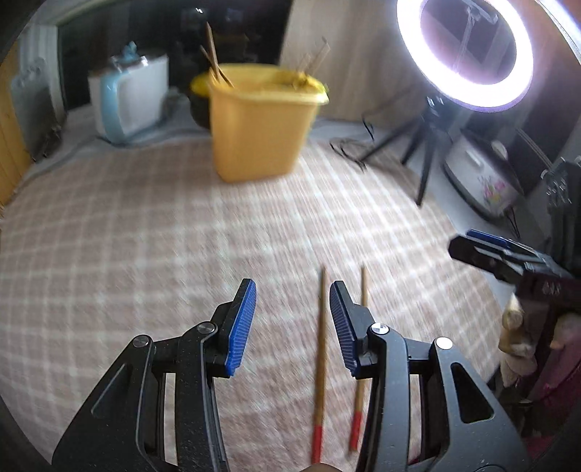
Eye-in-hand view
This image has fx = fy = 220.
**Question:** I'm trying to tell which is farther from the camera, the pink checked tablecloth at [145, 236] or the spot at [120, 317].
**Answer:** pink checked tablecloth at [145, 236]

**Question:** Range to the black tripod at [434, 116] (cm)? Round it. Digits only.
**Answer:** 29

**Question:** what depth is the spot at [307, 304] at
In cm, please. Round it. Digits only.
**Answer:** 22

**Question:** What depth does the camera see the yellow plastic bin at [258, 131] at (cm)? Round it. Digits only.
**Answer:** 24

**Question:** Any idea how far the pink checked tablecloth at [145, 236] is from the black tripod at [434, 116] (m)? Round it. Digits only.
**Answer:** 0.47

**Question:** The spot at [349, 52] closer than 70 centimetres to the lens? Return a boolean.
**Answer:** true

